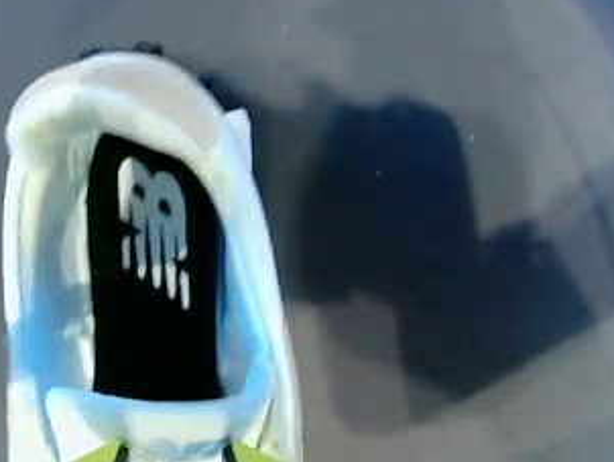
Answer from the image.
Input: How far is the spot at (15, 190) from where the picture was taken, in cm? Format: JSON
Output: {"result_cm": 10.6}
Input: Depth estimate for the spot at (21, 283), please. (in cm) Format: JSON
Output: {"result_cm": 11.7}
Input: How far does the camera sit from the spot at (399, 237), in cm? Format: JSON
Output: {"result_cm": 22.9}
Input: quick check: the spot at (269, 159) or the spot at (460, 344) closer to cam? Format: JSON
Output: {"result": "spot at (269, 159)"}
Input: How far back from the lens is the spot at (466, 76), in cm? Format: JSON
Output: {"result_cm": 23.0}
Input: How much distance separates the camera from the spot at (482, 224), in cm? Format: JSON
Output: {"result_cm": 24.0}
